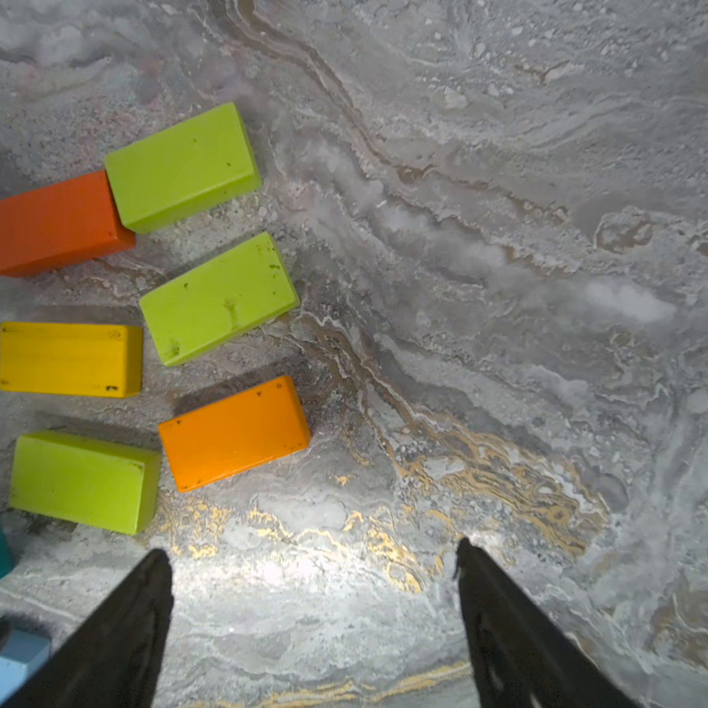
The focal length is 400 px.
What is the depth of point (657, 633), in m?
0.16
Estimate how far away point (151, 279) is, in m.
0.18
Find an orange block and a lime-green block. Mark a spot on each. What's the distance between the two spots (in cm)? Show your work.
Orange block: at (251, 429), depth ≈ 16.3 cm
Lime-green block: at (188, 168), depth ≈ 16.6 cm
Offset in the image plane ≈ 10.5 cm
Depth offset = 16.6 - 16.3 = 0.3 cm
Distance = sqrt(offset in the image plane^2 + depth offset^2) = sqrt(10.5^2 + 0.3^2) = 10.5 cm
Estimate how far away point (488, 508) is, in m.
0.17
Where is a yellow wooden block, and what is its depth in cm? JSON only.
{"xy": [74, 360], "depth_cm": 17.2}
